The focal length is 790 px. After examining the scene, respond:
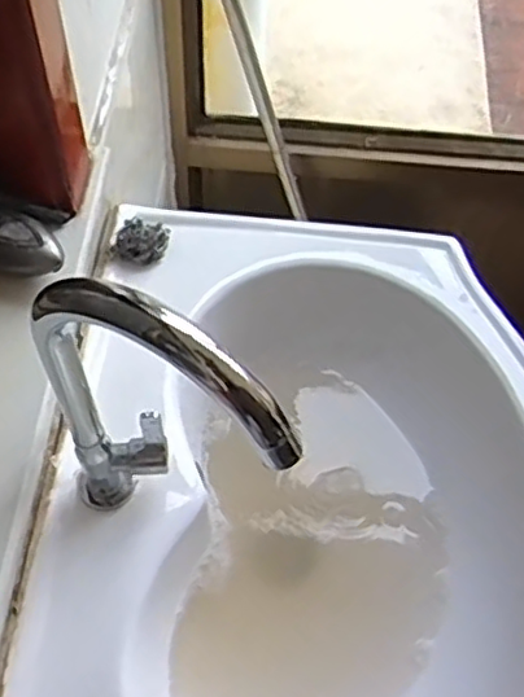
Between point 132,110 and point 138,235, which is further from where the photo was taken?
point 132,110

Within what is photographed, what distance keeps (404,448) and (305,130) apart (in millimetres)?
566

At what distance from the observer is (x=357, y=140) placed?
3.766ft

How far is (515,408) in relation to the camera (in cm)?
73.4

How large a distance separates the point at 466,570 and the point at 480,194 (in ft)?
2.25

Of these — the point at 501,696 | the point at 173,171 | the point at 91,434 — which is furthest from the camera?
the point at 173,171

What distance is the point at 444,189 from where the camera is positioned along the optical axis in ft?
4.06

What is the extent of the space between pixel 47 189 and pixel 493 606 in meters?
0.52

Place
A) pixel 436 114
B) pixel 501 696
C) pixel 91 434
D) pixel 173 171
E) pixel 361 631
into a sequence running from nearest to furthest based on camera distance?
1. pixel 91 434
2. pixel 501 696
3. pixel 361 631
4. pixel 173 171
5. pixel 436 114

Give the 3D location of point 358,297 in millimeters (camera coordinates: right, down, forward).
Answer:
(97, -51, 804)

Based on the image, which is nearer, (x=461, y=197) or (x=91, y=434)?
(x=91, y=434)

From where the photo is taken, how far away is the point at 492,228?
4.279 feet

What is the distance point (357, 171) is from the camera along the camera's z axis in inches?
47.62

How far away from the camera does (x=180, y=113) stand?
1128 mm

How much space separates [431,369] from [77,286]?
0.46 m

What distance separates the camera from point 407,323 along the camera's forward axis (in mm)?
788

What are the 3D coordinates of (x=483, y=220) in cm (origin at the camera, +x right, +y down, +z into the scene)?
(35.1, -20.3, 128.7)

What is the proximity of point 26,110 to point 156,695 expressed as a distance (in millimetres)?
470

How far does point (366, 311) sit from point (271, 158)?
0.40 meters

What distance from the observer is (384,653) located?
706mm

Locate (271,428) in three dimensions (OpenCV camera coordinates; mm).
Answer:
(4, 40, 391)

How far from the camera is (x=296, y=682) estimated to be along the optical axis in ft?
2.28
